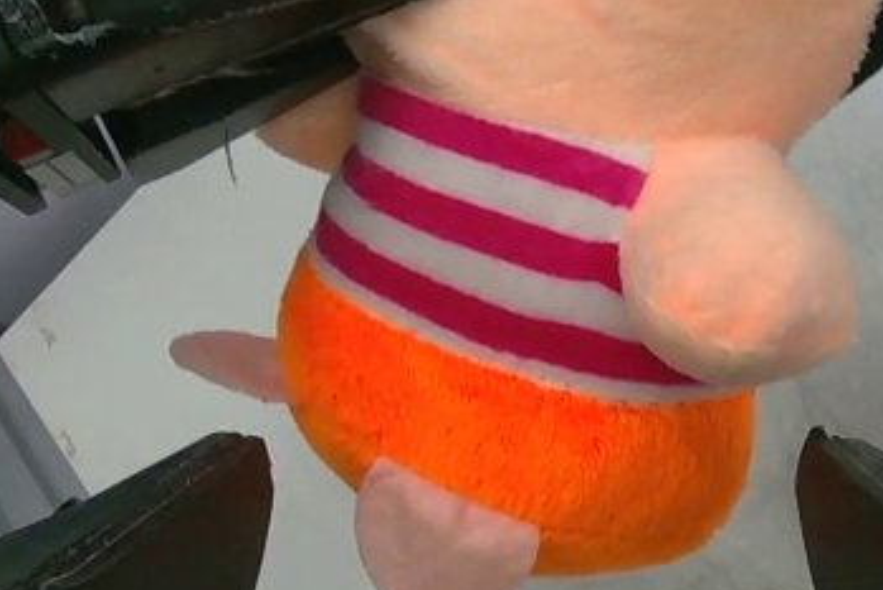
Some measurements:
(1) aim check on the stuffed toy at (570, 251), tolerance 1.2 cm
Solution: No
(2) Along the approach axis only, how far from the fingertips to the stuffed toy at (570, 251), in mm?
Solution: About 12 mm
